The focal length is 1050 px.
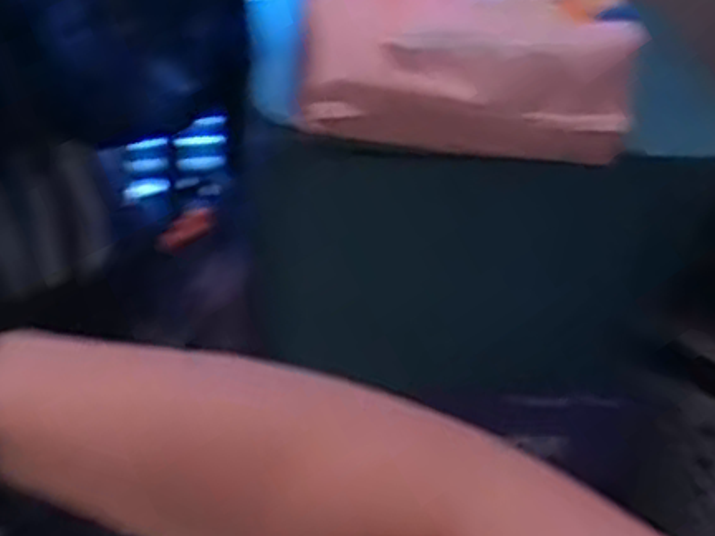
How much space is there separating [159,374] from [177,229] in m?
0.448

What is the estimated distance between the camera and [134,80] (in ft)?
2.369

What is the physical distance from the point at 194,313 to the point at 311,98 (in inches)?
10.69

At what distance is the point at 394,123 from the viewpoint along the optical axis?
0.653 m

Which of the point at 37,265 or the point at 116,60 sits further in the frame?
the point at 37,265

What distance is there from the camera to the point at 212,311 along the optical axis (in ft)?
2.784

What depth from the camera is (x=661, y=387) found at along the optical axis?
0.966 meters

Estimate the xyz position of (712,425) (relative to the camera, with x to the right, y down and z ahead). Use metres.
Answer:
(0.316, 0.140, 0.959)

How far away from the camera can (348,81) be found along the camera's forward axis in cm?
63.2

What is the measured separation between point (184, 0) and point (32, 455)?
0.461 m

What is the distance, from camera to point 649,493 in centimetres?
103.0

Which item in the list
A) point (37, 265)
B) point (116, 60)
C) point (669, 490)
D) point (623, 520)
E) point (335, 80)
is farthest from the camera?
point (669, 490)

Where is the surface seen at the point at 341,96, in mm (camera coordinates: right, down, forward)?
(-10, -105, 637)

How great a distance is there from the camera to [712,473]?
987mm

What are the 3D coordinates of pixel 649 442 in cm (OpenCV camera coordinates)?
(27.3, 16.2, 100.5)

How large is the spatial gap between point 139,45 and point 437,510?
0.491 m

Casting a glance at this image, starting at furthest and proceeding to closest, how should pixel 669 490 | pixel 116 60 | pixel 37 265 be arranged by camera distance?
pixel 669 490, pixel 37 265, pixel 116 60

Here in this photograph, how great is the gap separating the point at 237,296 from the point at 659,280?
0.354 metres

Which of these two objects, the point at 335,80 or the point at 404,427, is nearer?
the point at 404,427

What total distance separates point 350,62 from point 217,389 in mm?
341

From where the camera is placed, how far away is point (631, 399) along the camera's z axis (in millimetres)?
993

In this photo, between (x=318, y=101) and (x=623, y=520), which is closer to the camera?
(x=623, y=520)

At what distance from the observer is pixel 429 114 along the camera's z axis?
0.651 m
